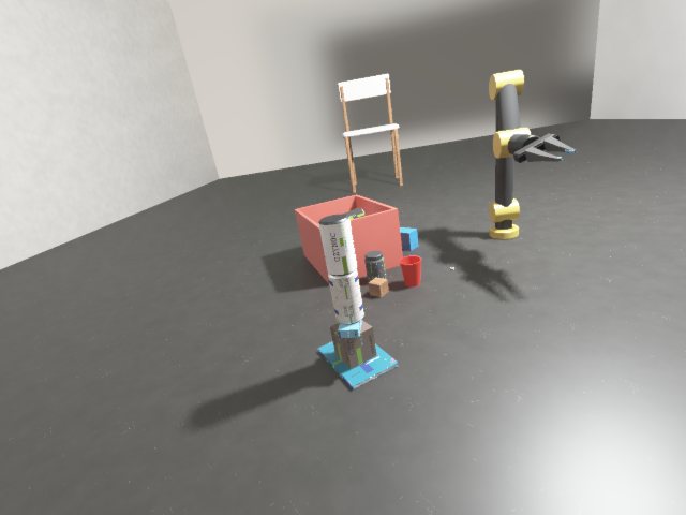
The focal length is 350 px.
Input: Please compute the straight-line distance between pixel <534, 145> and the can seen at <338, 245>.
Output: roughly 70.2 centimetres
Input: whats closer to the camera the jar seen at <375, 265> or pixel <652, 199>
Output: the jar seen at <375, 265>
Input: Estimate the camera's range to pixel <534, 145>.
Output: roughly 101.8 centimetres
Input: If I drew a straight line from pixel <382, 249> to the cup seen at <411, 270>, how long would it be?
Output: roughly 19.5 centimetres
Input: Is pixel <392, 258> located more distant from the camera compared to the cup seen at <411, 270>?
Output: yes
